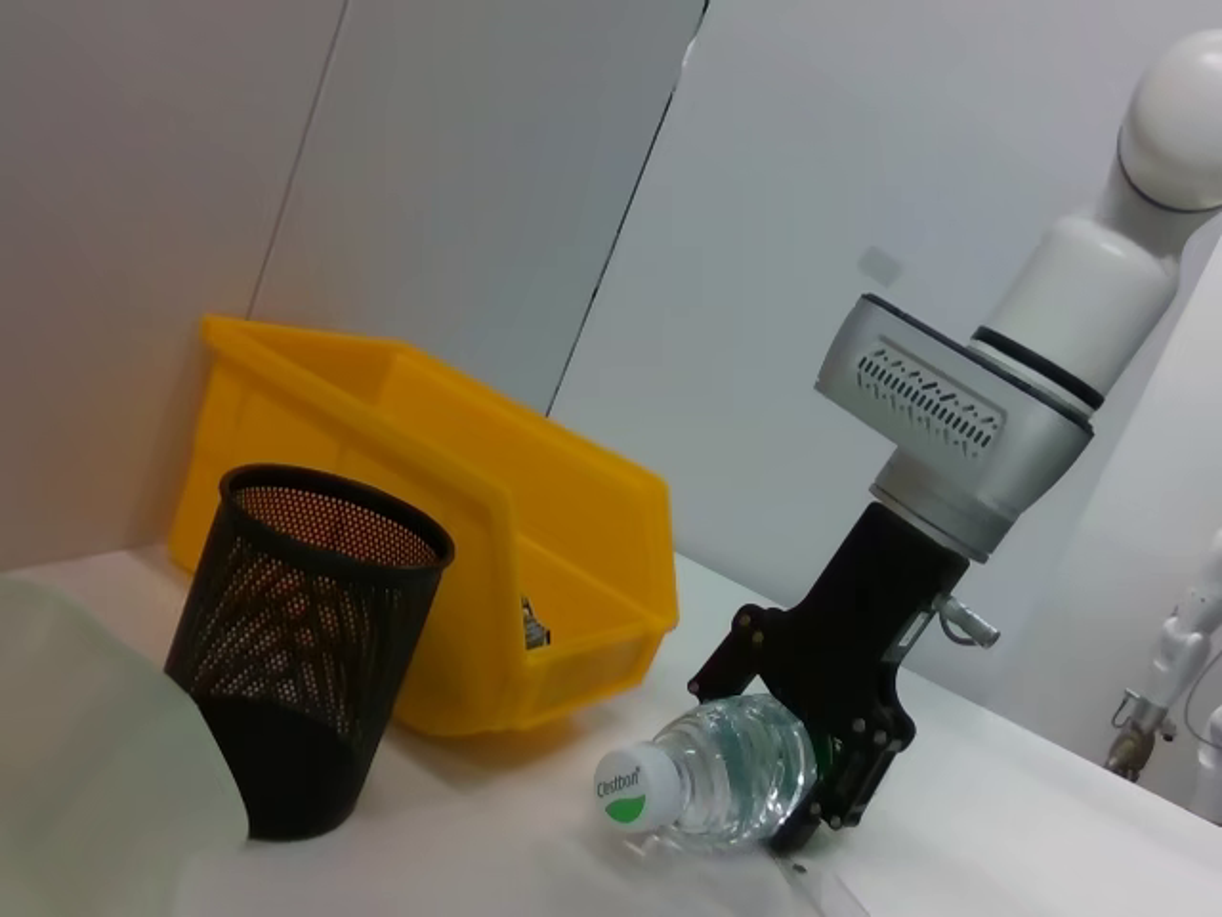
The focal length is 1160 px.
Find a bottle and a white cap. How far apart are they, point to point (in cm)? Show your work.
Bottle: at (722, 774), depth: about 46.0 cm
White cap: at (638, 788), depth: about 43.6 cm
Offset across the image: about 3.4 cm
Depth offset = 46.0 - 43.6 = 2.4 cm
Distance = sqrt(offset across the image^2 + depth offset^2) = sqrt(3.4^2 + 2.4^2) = 4.2 cm
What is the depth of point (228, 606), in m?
0.377
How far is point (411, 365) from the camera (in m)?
0.631
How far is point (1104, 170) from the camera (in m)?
0.799
